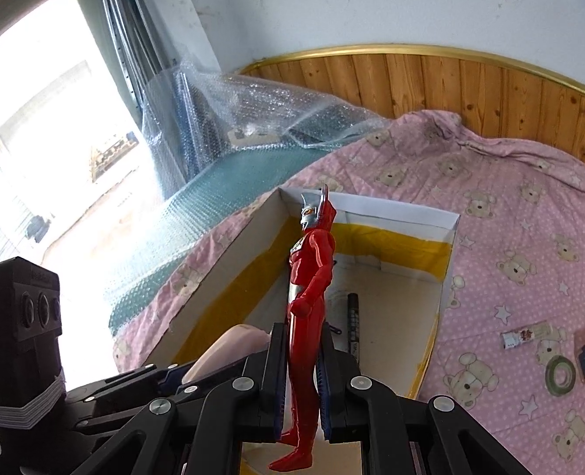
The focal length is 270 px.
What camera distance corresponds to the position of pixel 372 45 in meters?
0.51

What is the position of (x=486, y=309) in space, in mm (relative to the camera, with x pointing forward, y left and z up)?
(263, -241, -84)

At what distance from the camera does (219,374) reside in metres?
0.12

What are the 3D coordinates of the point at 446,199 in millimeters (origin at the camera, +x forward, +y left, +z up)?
(401, -257, 69)

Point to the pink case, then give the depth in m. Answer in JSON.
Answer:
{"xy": [231, 350], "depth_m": 0.139}

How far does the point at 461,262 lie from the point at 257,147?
0.64 metres

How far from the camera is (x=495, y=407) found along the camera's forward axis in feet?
0.60

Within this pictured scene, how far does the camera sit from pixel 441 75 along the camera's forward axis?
448 millimetres

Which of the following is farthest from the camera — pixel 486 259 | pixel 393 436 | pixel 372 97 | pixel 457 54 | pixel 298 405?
pixel 372 97

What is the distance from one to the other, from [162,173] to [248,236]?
0.73 m

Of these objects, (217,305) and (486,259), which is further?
(486,259)

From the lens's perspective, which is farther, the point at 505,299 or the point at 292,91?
the point at 292,91

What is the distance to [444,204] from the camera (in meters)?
0.40

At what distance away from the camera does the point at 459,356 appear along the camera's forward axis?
239mm

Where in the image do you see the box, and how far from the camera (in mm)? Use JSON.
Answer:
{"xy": [393, 209], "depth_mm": 271}

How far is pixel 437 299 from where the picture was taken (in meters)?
0.29

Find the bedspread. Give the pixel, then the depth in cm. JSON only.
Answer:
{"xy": [520, 216], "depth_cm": 33.4}

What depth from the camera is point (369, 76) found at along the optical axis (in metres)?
0.58

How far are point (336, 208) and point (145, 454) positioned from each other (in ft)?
0.98

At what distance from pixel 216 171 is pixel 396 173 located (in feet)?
1.70
